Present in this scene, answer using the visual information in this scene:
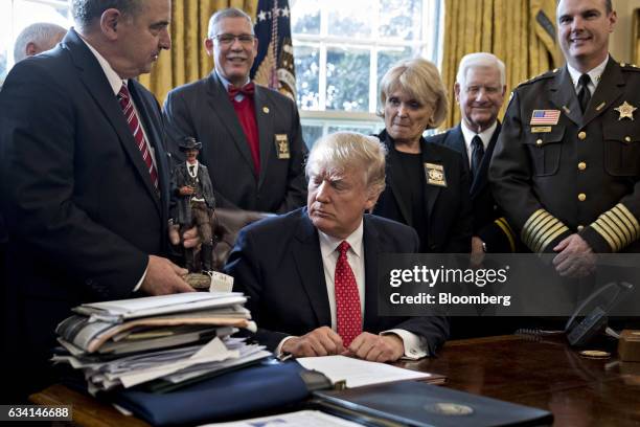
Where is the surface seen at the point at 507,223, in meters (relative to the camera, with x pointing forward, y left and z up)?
(3.85, -0.86, -0.05)

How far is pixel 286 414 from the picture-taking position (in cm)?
169

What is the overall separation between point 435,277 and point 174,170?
1.26 meters

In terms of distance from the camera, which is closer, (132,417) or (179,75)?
(132,417)

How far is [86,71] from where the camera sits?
245cm

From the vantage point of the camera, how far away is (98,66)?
2484mm

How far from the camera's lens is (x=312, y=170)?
2725 millimetres

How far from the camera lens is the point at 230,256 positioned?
268cm

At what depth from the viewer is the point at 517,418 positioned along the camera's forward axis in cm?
160

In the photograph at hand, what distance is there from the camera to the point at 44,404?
1.81 meters

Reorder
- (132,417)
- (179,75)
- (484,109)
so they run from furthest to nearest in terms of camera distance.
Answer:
(179,75)
(484,109)
(132,417)

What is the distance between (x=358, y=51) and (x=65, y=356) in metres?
5.10

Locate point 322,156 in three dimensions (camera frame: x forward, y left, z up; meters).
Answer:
(2.71, -0.01, 0.18)

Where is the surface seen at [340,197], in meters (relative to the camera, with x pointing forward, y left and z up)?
(2.69, -0.07, 0.05)

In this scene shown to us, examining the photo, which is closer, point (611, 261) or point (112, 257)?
point (112, 257)

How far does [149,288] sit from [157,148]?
0.54 meters

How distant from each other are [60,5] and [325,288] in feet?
11.0

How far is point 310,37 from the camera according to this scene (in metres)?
6.34

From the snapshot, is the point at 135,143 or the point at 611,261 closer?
the point at 135,143

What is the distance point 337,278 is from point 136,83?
90 cm

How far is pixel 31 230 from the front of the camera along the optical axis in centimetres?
223

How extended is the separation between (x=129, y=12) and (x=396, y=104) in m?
1.51

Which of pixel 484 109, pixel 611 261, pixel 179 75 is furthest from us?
pixel 179 75
